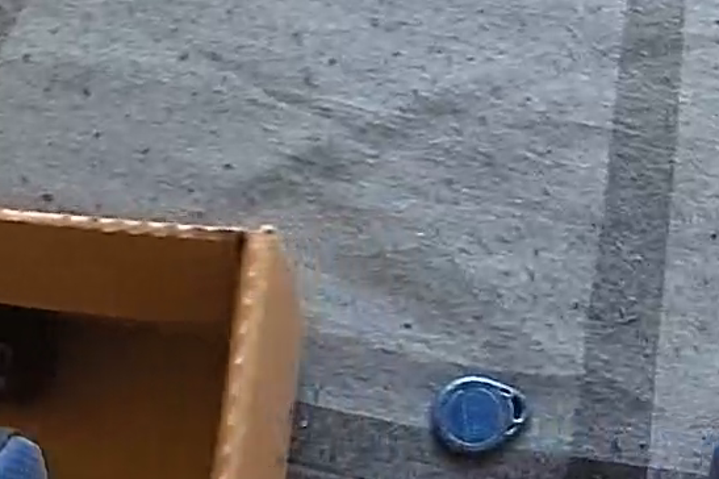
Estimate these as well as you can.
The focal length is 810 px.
To get the round blue plastic key fob near (473, 412) more centred, should the arm rotate the camera a bit left?
[1] yes [2] no
=> [2] no
To get rid of the round blue plastic key fob near (473, 412) with a single half-width crop, which side should I cut away, left or right?
[1] left [2] right
=> [2] right
